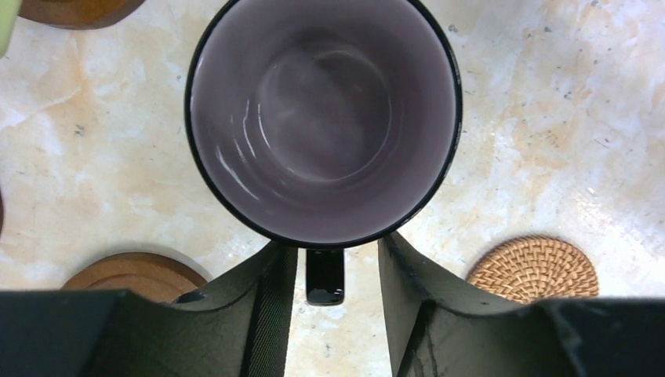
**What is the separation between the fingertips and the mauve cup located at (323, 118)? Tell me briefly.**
Approximately 2.1 inches.

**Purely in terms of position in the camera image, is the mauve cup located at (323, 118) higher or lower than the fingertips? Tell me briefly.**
The mauve cup located at (323, 118) is higher in the camera image.

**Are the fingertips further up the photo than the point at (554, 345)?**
Yes.

